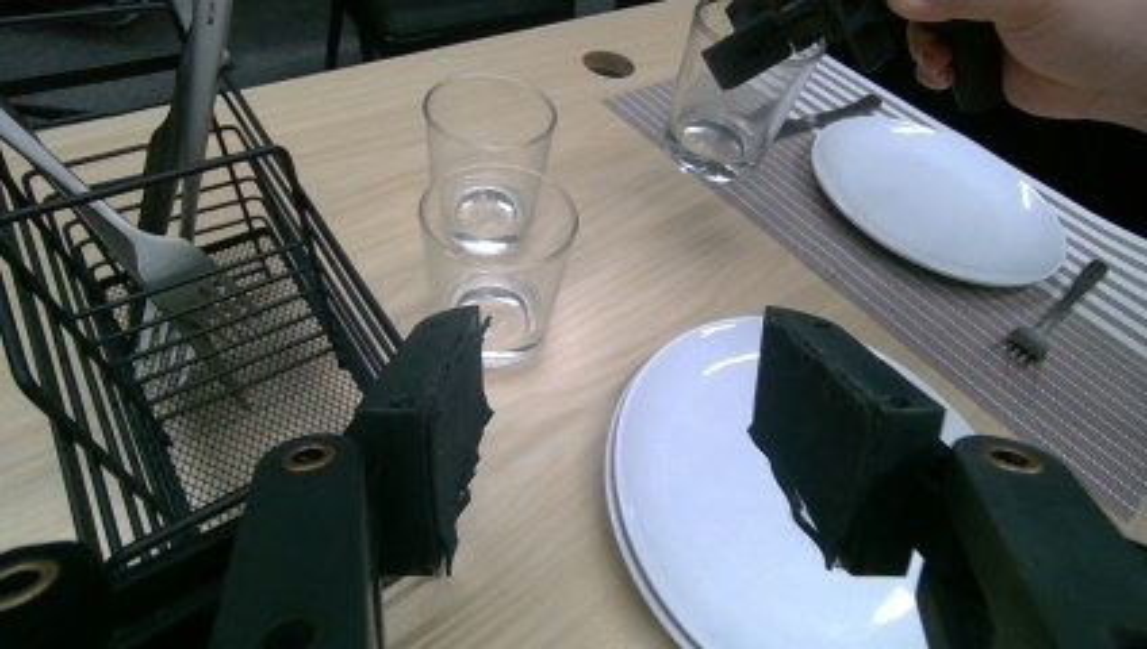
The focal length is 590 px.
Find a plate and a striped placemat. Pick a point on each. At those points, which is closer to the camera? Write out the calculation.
Plate: at (929, 196), depth ≈ 47.9 cm
Striped placemat: at (1069, 404), depth ≈ 36.8 cm
Depths: 36.8 < 47.9
Closer to the camera: striped placemat
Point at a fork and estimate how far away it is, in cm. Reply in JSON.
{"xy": [1029, 344], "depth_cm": 38.9}
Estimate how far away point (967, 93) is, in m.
0.29
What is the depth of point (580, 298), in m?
0.36
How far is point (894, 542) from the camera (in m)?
0.08
